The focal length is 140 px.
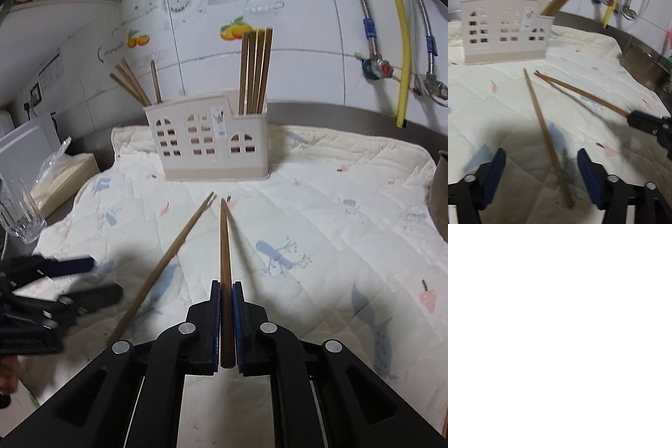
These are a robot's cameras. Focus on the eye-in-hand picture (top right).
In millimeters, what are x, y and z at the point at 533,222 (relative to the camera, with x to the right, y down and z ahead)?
(-21, 103, 98)

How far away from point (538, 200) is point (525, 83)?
18.3cm

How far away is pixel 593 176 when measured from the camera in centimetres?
8.1

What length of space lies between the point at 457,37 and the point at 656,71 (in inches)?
21.94

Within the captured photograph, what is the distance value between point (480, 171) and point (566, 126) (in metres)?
0.135

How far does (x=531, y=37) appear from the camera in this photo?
25.9cm

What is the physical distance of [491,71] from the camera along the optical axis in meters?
0.234

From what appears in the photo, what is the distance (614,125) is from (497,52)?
0.263m

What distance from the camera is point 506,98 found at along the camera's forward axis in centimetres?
19.7

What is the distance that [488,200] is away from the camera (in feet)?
0.194

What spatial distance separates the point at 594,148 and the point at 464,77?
24.8cm

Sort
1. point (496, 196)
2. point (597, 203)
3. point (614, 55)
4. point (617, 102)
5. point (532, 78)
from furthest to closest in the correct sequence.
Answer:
point (614, 55) > point (617, 102) > point (532, 78) > point (496, 196) > point (597, 203)

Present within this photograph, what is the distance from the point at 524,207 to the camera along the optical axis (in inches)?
4.21

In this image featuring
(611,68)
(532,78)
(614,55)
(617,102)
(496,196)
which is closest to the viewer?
(496,196)

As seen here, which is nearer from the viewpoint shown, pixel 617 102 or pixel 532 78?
pixel 532 78

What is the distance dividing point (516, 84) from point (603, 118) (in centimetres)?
15.6

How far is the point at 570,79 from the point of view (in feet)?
0.917

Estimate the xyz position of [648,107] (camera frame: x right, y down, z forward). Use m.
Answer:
(0.224, -0.012, 0.302)

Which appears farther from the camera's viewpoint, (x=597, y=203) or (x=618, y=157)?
(x=618, y=157)

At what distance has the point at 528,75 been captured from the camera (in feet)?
0.823

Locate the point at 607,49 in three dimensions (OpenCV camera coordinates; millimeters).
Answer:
(192, -242, 483)

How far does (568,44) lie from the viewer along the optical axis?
407 mm

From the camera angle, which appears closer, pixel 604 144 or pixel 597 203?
pixel 597 203
